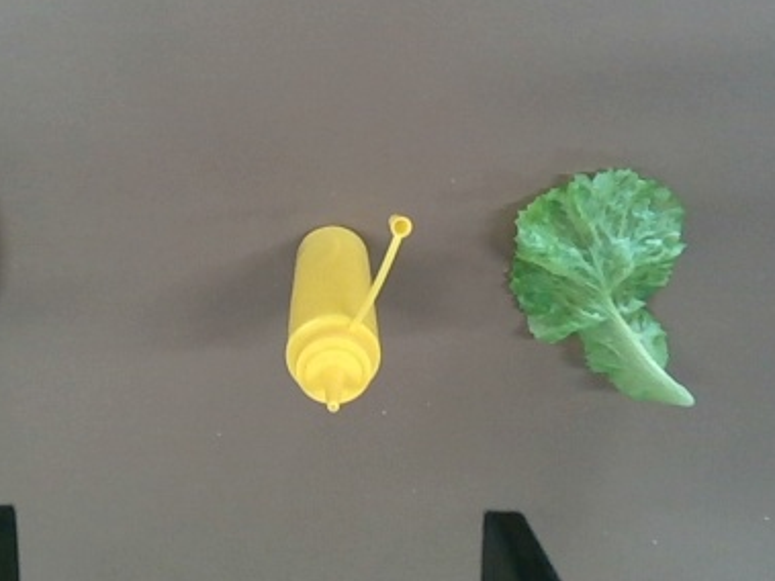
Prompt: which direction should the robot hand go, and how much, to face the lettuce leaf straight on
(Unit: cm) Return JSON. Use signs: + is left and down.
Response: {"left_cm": -19.9, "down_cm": -1.7}

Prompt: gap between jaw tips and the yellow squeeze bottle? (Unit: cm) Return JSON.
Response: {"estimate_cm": 22.0}

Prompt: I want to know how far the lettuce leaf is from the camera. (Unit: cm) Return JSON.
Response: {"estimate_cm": 49.9}

